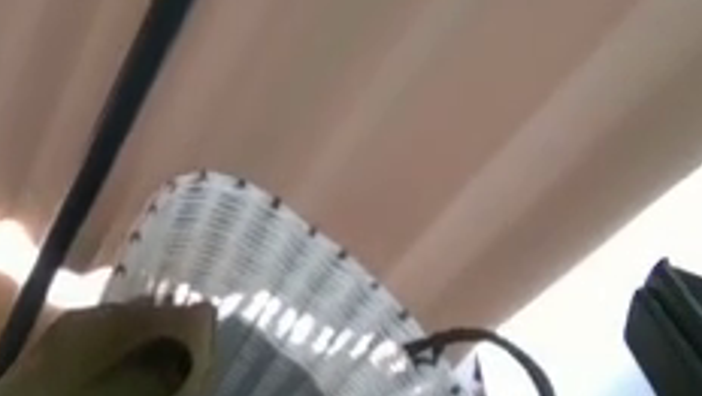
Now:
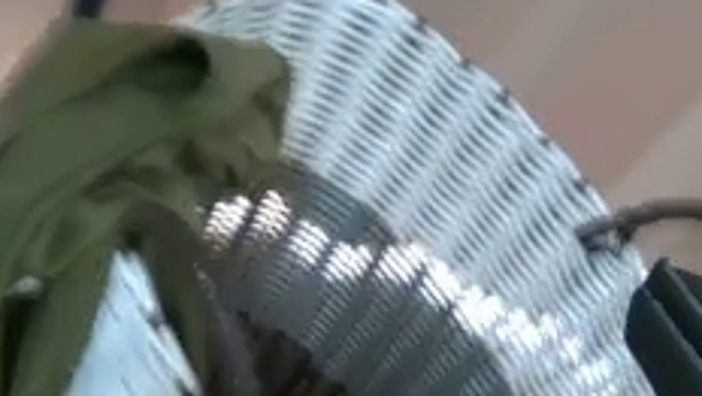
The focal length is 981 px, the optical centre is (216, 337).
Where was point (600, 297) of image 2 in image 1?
[421, 384]
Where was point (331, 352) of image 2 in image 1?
out of view
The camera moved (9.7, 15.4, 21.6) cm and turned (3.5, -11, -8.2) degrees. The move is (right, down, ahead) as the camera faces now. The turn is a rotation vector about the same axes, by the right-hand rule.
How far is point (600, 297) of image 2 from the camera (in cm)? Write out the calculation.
Match in image 1: (421, 384)
Lens distortion: small
With the camera's turn undone = (421, 384) rotated by (-3.5, 11, 8.2) degrees = (616, 494)
Disparity in y = 494 - 297 = 197 px
Pixels from centre = 494 - 337 = 157 px
Depth = (focal length * move down - pixels from centre * move ahead) / disparity = (981 * 15.4 - 157 * 21.6) / 197 = (15107.4 - 3391.2) / 197 = 11716.2 / 197 = 59.5 cm
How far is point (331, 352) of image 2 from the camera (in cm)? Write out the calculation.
Match in image 1: out of view, so can't triangulate
Estimated depth: about 75.9 cm
